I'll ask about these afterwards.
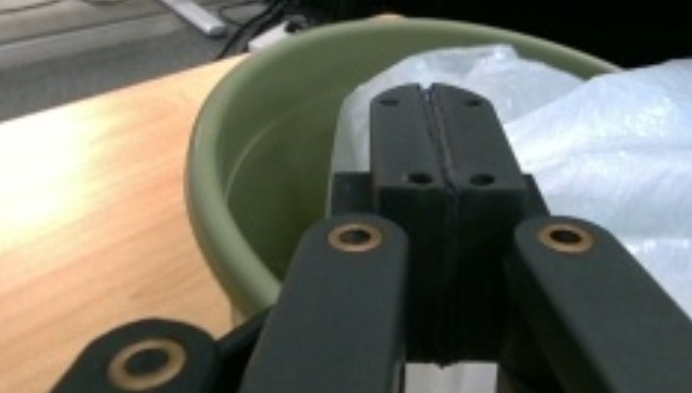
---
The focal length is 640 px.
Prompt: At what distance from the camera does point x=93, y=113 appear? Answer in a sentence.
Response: It's 53.5 cm away.

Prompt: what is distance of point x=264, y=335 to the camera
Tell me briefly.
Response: 6.2 cm or so.

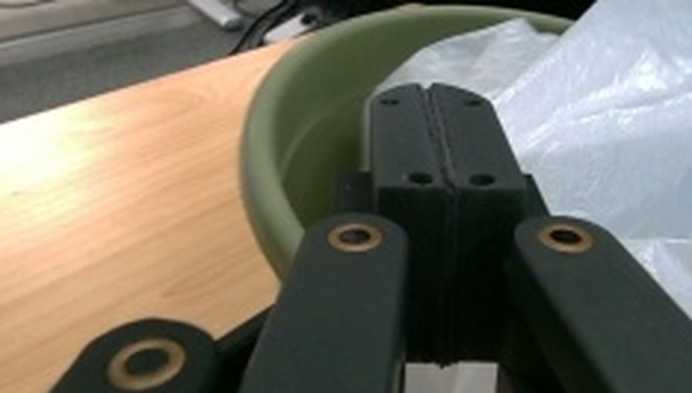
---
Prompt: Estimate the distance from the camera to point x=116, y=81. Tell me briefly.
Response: 167.1 cm, roughly.

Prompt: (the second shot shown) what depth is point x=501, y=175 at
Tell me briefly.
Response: Approximately 8.9 cm.

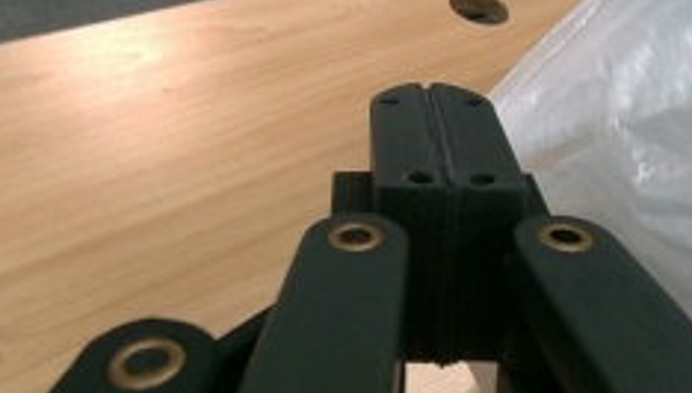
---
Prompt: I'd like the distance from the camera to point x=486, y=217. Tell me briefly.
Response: Maybe 8.6 cm.

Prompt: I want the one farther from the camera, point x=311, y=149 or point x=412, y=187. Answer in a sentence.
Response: The more distant is point x=311, y=149.

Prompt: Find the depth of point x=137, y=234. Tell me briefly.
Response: Approximately 31.4 cm.

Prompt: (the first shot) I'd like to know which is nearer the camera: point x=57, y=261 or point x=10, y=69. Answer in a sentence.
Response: Point x=57, y=261 is nearer.

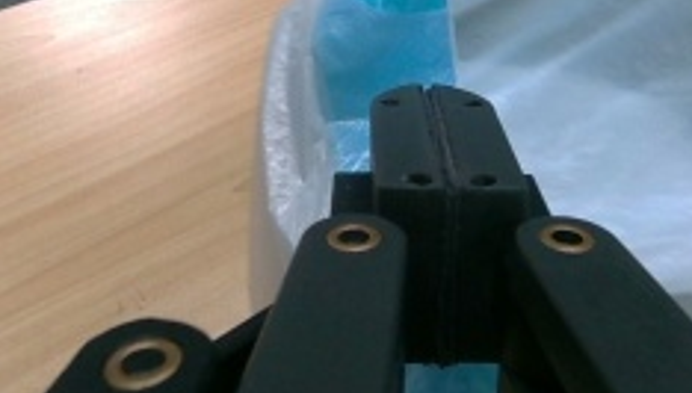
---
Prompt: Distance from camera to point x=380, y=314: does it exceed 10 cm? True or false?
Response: False

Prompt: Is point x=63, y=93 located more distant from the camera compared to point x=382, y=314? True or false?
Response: True

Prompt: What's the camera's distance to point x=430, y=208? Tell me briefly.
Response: 8.8 cm.

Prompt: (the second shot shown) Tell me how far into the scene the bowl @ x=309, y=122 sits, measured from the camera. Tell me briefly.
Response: Approximately 24.0 cm.

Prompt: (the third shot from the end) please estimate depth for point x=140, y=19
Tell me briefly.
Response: Looks like 190.9 cm.

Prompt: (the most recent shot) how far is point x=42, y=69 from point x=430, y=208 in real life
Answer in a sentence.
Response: It comes to 37.8 cm.

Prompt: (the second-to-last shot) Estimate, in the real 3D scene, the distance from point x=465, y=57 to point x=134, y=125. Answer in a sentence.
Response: That's roughly 22.9 cm.

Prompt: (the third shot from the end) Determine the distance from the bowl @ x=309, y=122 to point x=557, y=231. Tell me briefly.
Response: roughly 16.8 cm

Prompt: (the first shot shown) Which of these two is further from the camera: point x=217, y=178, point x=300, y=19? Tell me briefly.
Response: Point x=300, y=19.

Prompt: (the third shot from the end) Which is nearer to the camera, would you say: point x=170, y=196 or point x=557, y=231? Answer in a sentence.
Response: It looks like point x=557, y=231 is nearer.

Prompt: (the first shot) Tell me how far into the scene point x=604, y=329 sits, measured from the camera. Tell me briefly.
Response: About 6.1 cm.

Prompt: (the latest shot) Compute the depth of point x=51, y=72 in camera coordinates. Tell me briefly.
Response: Roughly 40.0 cm from the viewpoint.

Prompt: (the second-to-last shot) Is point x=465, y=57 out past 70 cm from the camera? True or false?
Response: False

